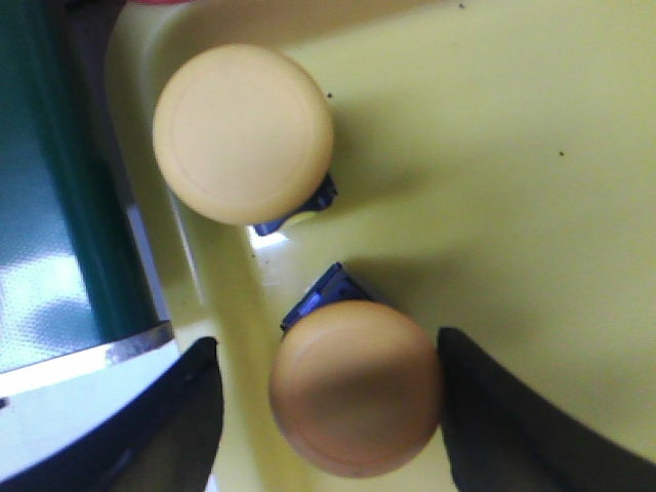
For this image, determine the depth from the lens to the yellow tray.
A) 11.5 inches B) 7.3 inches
B
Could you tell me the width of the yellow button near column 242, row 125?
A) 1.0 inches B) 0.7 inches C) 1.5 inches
C
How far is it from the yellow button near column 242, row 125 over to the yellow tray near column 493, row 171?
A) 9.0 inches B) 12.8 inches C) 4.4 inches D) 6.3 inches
C
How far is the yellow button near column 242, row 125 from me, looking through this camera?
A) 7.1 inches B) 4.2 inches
B
